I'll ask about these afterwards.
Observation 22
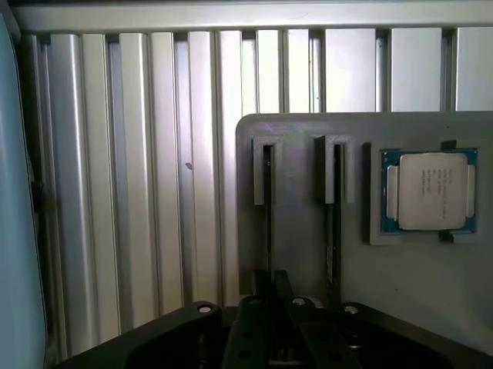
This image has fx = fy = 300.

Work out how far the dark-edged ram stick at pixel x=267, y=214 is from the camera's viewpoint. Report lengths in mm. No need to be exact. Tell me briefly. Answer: Around 171 millimeters.
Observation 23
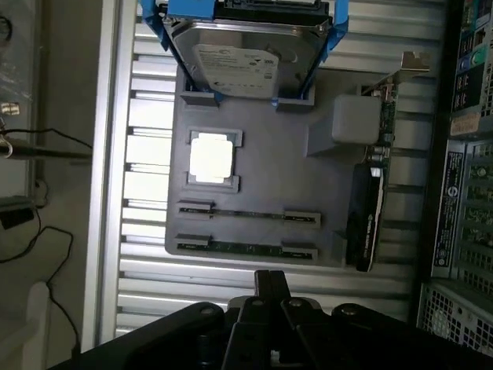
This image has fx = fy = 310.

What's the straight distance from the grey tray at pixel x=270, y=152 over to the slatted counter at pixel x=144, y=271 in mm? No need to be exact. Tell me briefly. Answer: Best guess: 191 millimeters.
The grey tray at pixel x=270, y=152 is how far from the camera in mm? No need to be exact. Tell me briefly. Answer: Close to 326 millimeters.
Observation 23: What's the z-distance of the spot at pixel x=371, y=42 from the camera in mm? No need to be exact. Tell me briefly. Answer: That's 329 millimeters.
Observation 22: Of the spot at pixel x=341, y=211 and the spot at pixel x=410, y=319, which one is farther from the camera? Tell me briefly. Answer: Farther: the spot at pixel x=410, y=319
